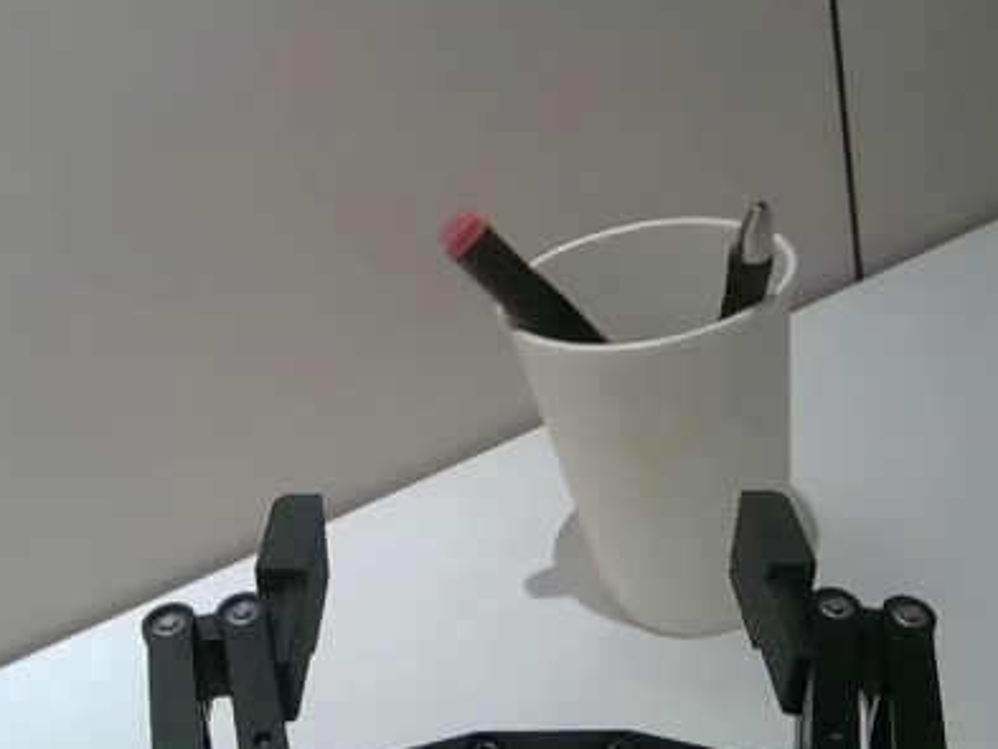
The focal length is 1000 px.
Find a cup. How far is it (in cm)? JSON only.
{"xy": [664, 417], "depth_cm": 26.0}
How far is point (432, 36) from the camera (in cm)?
38.6
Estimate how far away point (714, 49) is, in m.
0.441
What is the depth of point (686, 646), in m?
0.312
